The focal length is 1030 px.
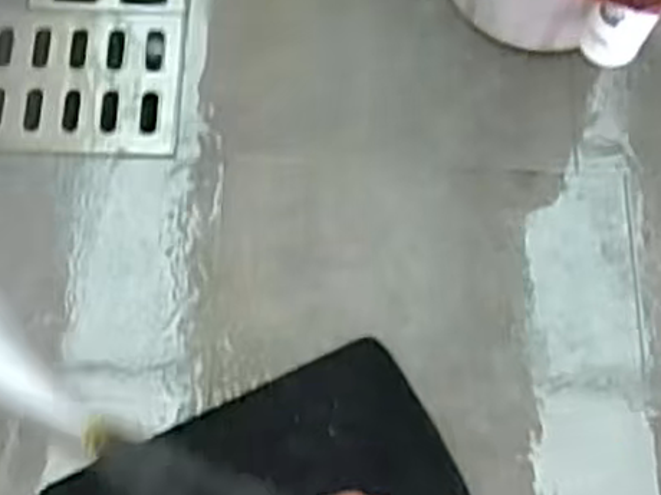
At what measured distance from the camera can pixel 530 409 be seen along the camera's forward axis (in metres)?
1.451

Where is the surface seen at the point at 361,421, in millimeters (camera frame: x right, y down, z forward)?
(41, 233, 1391)

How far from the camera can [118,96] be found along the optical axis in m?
1.577

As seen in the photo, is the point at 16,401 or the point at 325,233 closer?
the point at 16,401

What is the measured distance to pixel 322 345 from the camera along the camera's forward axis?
1437 mm

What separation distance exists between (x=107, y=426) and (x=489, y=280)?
57.3 cm

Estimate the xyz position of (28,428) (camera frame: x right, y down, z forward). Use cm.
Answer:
(-39.6, 23.6, 134.1)

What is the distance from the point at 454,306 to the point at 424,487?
0.848 feet

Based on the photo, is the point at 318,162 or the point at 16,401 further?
the point at 318,162

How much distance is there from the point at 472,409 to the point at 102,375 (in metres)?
0.502

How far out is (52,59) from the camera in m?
1.588

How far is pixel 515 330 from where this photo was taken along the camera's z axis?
1.486 meters

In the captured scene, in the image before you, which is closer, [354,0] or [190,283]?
[190,283]

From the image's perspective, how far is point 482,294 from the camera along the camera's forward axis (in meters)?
1.485

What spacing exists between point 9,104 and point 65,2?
19.8 centimetres

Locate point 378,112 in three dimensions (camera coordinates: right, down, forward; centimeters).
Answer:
(7.2, -20.4, 154.7)

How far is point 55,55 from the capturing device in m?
1.589

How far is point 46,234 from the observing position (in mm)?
1445

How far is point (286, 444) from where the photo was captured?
1.365 metres

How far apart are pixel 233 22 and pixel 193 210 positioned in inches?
13.33

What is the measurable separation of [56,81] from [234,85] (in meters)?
0.276
